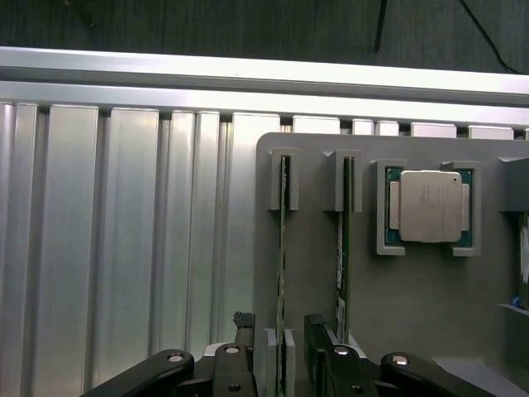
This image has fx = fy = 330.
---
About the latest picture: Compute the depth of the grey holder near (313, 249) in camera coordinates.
204 mm

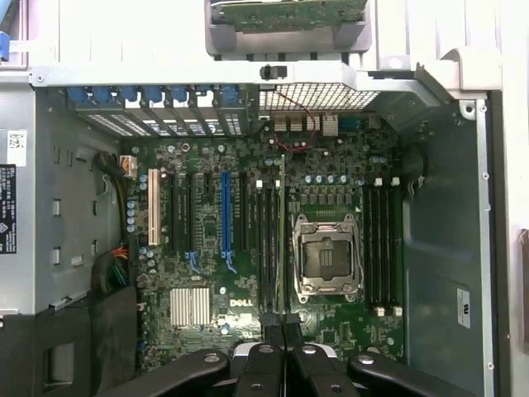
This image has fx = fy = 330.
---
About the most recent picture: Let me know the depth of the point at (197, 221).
380 mm

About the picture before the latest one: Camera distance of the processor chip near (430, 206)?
194 mm

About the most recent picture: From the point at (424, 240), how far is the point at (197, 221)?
251 mm

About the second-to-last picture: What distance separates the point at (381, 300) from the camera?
204 mm

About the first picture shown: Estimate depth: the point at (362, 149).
208 mm

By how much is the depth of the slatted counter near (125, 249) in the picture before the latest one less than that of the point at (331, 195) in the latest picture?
171 mm

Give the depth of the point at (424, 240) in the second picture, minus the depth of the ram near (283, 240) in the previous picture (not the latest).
157 mm

